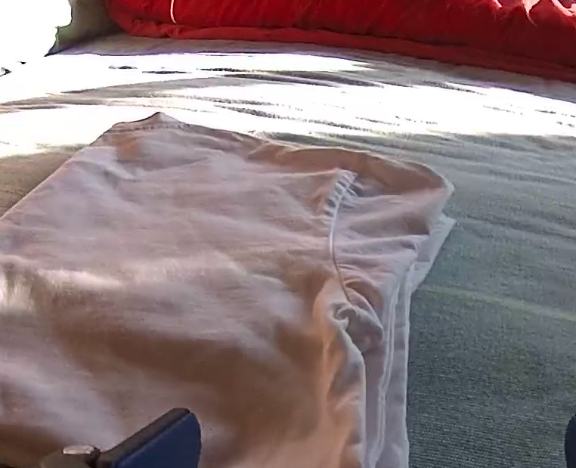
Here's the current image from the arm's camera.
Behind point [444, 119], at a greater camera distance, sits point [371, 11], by 12 inches.
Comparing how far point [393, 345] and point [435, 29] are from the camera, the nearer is point [393, 345].
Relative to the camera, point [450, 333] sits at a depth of 10 inches.
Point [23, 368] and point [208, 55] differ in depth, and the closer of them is point [23, 368].
